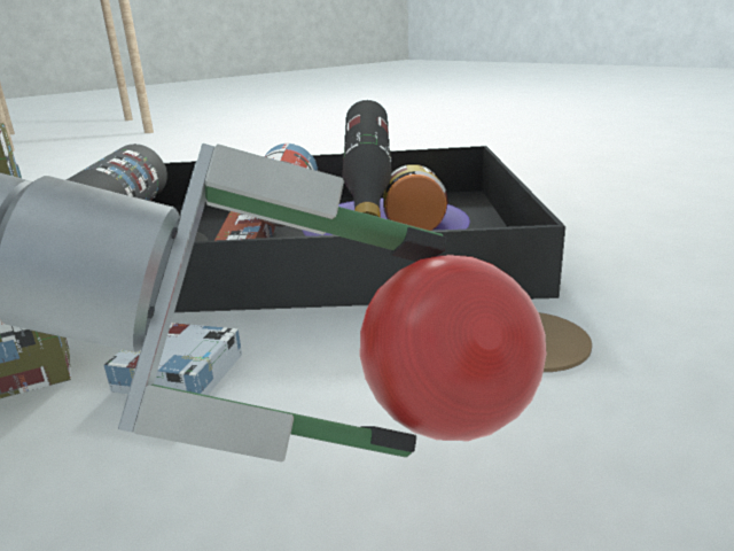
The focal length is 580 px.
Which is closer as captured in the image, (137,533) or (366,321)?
(366,321)

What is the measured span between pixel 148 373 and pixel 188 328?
28.0 cm

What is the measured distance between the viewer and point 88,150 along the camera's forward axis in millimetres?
1499

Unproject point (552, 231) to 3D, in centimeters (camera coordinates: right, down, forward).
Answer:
(17.4, -4.2, 55.1)

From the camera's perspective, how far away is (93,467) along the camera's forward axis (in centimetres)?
37.8

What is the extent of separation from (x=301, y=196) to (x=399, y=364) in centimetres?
8.6

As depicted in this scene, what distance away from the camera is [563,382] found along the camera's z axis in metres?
0.447

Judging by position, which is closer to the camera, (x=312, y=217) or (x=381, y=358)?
(x=381, y=358)

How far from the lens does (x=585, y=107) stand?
5.644 feet

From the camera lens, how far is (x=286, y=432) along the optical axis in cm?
23.0

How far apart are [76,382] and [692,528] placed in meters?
0.449

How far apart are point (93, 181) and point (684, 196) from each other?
0.820m

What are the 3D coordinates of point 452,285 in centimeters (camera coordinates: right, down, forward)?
(3.5, 0.4, 23.8)

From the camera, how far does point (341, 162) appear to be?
0.922m

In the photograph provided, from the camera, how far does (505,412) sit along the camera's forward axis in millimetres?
238

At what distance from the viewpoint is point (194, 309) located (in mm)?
585

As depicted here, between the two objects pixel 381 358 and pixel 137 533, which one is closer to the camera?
pixel 381 358
